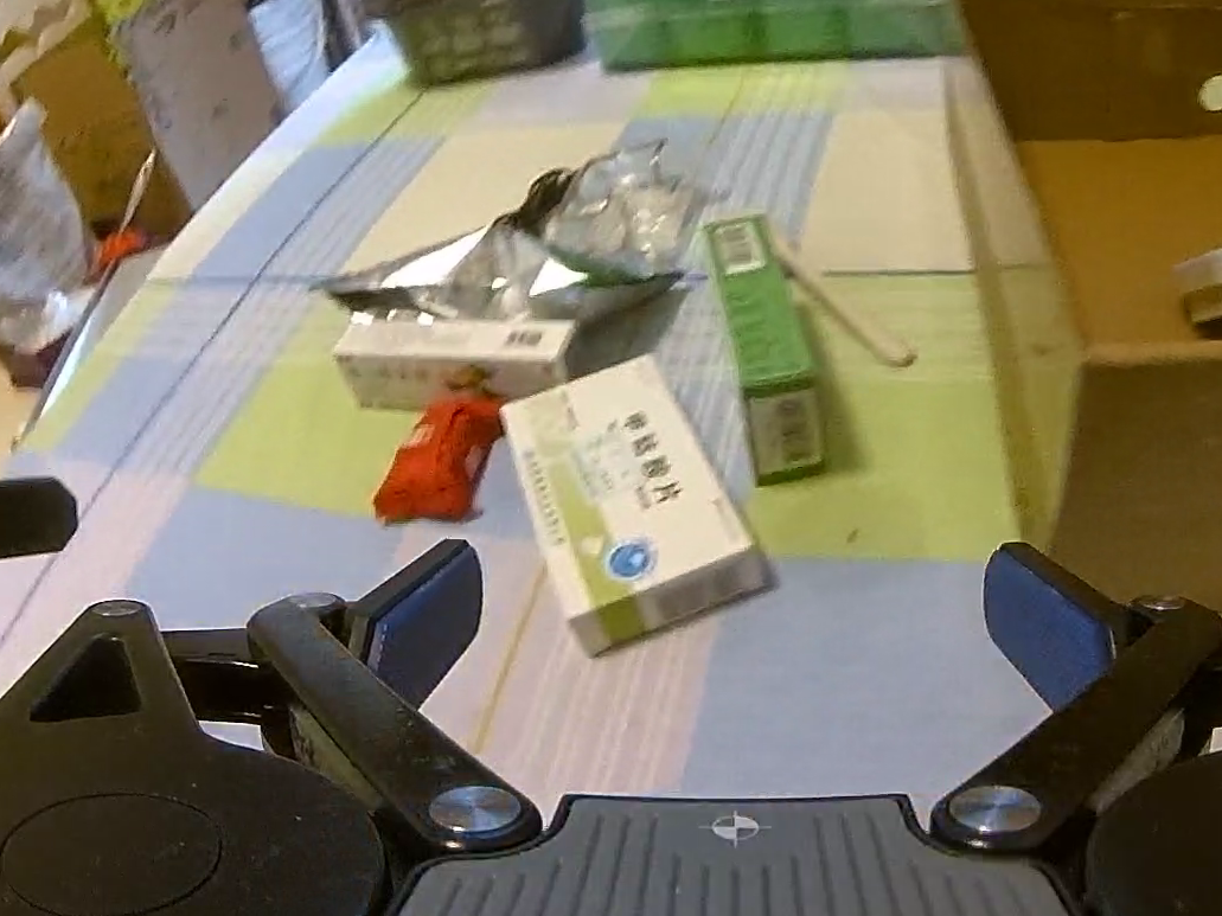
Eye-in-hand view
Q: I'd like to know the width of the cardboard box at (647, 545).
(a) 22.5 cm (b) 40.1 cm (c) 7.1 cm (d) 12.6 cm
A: (c)
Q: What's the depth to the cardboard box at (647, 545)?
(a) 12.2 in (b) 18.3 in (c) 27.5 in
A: (a)
